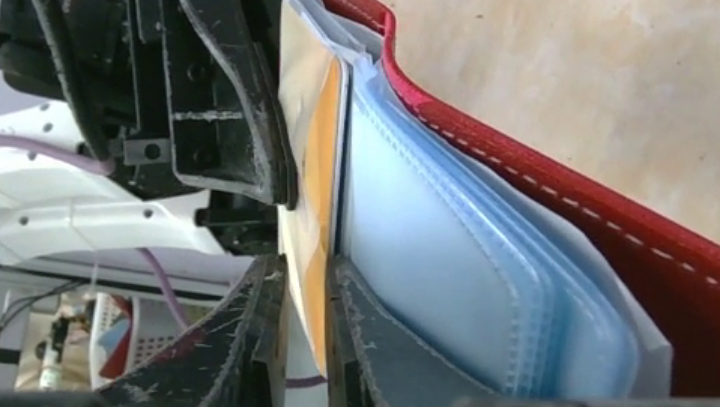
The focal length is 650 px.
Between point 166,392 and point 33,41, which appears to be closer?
point 166,392

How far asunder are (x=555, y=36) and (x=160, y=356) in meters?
0.349

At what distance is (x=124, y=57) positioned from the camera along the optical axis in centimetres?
29.9

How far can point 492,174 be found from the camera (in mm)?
99

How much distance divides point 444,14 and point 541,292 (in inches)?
18.63

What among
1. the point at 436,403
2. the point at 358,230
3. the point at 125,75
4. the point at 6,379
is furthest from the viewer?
the point at 6,379

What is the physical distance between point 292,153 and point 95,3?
175 mm

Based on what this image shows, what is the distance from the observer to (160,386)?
7.5 centimetres

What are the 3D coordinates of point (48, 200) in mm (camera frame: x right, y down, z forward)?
(-219, -2, 444)

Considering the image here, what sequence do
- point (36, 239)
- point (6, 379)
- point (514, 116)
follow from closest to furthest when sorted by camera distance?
point (514, 116)
point (36, 239)
point (6, 379)

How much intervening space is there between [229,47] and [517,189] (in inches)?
4.87

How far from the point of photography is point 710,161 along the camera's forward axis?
0.276 metres

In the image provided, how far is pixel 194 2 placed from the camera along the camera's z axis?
0.204 meters

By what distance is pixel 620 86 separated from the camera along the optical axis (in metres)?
0.330

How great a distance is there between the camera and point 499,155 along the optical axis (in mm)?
101

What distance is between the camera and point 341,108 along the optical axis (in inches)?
5.10

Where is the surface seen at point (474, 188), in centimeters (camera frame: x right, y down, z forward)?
(1.7, -0.2, 9.7)

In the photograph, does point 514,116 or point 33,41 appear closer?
point 33,41

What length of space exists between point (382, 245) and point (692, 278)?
0.053m

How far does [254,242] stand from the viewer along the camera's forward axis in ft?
1.519

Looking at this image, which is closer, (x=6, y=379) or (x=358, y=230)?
(x=358, y=230)

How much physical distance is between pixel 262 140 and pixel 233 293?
66mm

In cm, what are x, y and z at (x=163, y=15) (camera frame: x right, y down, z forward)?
(-6.9, -6.6, 22.1)
